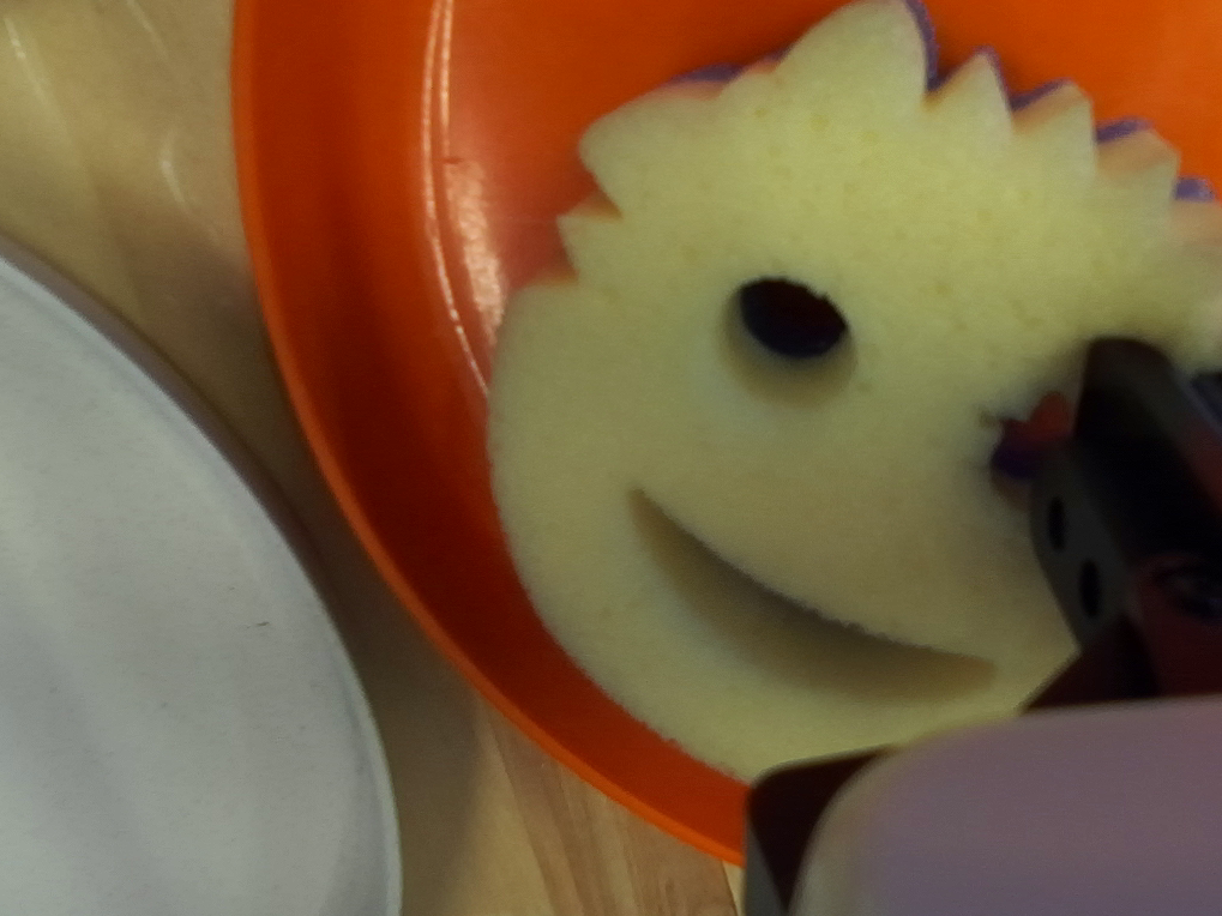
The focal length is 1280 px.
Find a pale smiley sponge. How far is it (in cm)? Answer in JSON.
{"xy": [862, 243], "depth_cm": 15.1}
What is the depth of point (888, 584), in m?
0.168
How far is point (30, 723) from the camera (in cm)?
24.5
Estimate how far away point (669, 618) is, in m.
0.176
